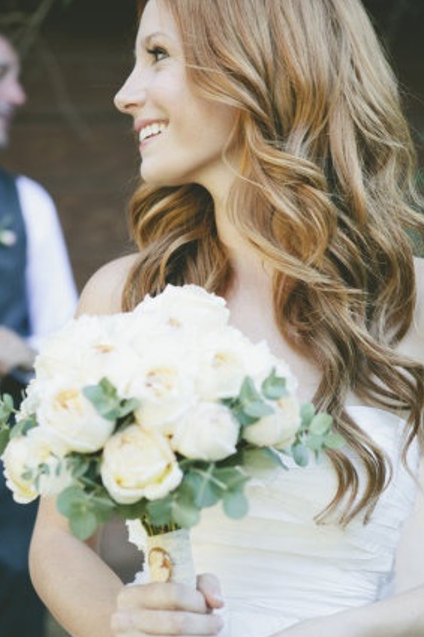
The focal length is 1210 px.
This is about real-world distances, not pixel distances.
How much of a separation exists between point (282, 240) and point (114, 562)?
4838 millimetres

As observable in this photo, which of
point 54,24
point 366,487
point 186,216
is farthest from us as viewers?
point 54,24

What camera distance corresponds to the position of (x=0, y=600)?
13.0 ft

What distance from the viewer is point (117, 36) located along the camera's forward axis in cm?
653

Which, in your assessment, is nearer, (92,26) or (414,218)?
(414,218)

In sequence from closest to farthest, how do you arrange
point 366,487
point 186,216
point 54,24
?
1. point 366,487
2. point 186,216
3. point 54,24

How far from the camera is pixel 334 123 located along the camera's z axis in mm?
2333

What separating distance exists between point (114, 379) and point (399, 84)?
1427mm

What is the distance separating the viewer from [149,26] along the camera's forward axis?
2342 mm

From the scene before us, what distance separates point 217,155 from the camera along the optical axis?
2.37 m

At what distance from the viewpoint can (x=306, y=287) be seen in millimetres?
2397

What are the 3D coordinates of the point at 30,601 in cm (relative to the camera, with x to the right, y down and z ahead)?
(-60, 94, 401)

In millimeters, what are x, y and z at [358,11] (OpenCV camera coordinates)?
(289, -604, 2383)

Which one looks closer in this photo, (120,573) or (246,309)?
(246,309)

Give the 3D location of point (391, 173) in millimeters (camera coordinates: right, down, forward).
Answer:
(361, -292, 2427)

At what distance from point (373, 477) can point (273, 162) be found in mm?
621

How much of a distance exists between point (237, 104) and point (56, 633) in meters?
4.61

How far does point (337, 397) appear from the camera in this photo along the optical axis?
2.24 m

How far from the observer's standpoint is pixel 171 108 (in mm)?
2286

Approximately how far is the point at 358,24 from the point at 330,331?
23.8 inches

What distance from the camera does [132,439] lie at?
1698 millimetres

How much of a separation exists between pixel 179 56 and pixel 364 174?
0.44 metres

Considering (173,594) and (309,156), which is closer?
(173,594)
